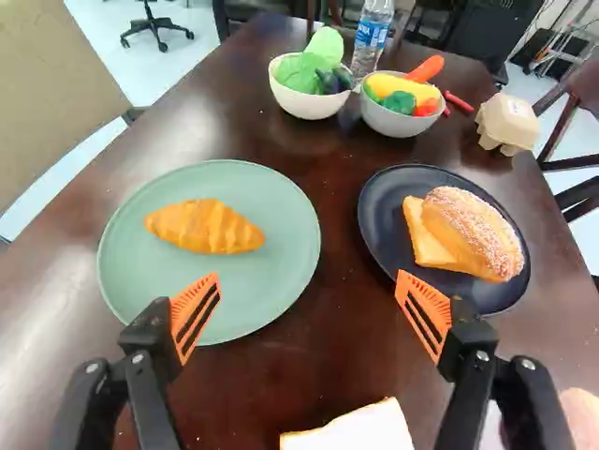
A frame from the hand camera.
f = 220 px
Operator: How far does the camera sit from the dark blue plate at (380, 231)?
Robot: 32.1 cm
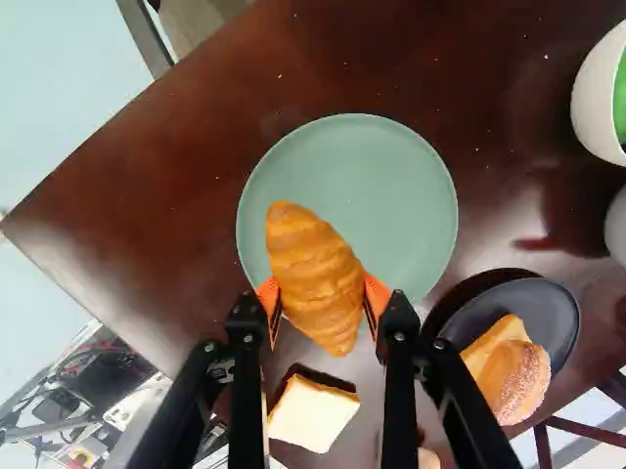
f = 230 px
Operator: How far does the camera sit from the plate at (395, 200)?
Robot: 27.5 cm
